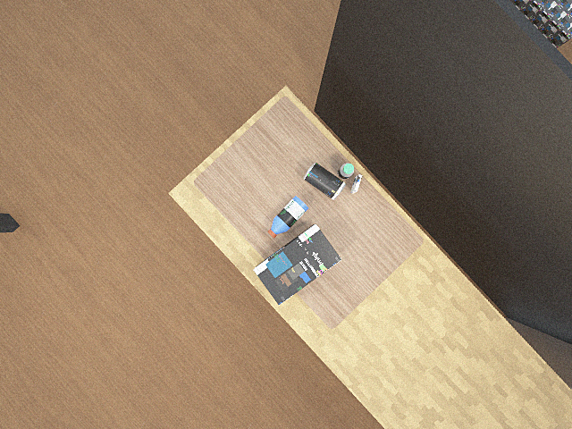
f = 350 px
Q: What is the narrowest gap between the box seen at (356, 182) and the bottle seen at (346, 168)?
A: 17 millimeters.
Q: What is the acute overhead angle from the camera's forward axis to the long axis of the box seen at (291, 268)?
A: 54 deg.
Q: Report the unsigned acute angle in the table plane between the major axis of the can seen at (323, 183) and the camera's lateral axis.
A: 35 deg.
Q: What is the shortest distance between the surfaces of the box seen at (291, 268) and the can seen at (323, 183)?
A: 97 millimeters.
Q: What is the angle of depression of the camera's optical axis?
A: 88 deg.
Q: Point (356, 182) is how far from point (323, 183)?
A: 103 millimeters.
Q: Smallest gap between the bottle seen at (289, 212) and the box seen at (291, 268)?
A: 33 millimeters.
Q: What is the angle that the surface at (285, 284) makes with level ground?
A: 0 deg.
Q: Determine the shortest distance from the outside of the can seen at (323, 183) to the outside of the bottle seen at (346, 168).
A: 9 millimeters.
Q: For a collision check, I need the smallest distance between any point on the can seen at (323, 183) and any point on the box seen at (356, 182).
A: 26 millimeters.
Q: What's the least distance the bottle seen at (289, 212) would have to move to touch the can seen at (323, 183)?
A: 57 millimeters.
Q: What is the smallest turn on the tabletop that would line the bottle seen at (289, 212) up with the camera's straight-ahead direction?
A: 43 deg.
